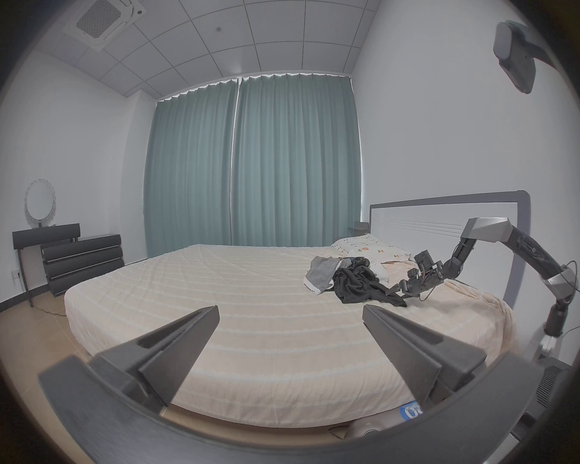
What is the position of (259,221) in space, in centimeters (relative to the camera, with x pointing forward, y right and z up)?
(200.0, -38.5, 13.1)

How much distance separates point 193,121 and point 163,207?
1.409m

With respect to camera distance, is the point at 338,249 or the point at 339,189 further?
the point at 339,189

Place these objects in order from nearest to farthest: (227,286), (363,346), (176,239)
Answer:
(363,346)
(227,286)
(176,239)

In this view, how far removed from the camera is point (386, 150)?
1.237 meters

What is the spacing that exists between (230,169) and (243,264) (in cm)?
144.3

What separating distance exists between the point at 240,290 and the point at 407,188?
4.277ft

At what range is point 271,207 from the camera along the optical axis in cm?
197.5

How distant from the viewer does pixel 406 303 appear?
1.624 feet

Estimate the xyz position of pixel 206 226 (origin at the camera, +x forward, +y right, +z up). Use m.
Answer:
(2.026, -1.139, 0.078)

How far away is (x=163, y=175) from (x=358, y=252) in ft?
9.167

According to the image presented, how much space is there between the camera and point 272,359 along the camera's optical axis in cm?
31.2

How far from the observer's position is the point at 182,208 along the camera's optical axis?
79.19 inches

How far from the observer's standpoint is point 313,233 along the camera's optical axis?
1997mm

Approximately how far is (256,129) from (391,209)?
189.1 cm

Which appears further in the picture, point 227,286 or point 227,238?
point 227,238

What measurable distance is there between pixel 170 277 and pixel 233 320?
1.801ft

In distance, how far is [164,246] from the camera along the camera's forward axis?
6.853ft

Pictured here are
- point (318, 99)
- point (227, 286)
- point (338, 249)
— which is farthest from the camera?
point (318, 99)

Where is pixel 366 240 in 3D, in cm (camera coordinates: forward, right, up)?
(141.8, 74.5, -8.0)

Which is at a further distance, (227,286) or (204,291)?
(227,286)

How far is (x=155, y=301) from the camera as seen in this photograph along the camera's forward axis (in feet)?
1.606

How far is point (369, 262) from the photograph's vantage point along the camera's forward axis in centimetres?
73.9
